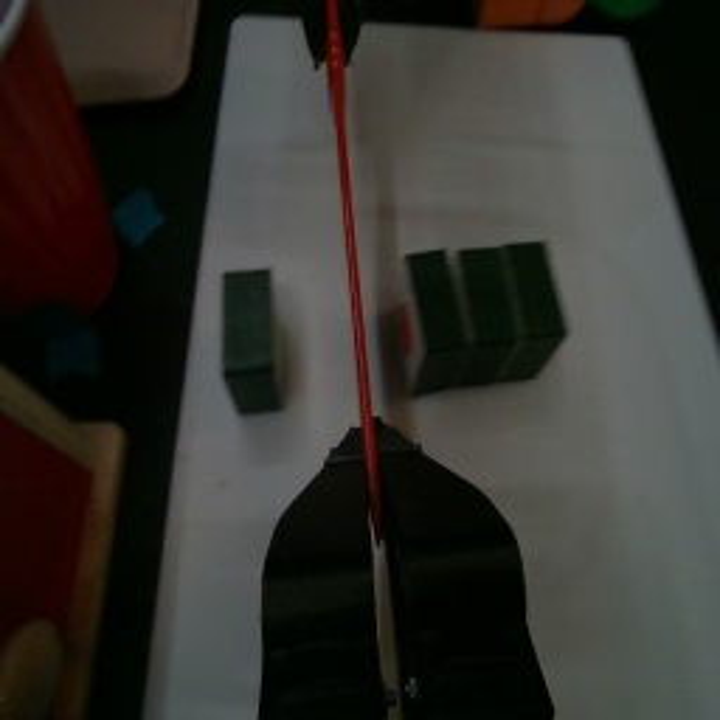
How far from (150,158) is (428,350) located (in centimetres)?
17.9

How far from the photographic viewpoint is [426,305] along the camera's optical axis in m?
0.170

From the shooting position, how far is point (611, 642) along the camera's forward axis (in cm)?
17.0

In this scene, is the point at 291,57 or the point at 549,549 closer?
the point at 549,549

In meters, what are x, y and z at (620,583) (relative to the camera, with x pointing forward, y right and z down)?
(0.178, 0.107, 0.067)

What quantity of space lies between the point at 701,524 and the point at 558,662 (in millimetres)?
80

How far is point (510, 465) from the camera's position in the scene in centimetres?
19.3

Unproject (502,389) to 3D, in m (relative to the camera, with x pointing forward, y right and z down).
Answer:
(0.204, 0.066, 0.008)

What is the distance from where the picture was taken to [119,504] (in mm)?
179

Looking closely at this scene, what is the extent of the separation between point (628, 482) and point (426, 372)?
0.101 metres

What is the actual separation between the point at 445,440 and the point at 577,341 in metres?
0.081

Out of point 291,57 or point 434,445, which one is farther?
point 291,57

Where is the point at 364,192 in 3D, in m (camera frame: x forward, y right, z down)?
(0.238, 0.002, -0.072)

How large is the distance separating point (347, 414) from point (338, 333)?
3.1 centimetres

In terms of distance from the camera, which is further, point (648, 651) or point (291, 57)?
point (291, 57)

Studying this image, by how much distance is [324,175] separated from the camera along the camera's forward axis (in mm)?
239

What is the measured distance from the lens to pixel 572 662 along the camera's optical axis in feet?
0.545

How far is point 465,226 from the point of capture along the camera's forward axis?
0.236 metres

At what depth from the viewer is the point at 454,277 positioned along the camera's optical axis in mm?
173

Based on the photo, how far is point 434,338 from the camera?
6.52 inches

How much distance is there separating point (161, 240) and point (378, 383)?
0.410 feet
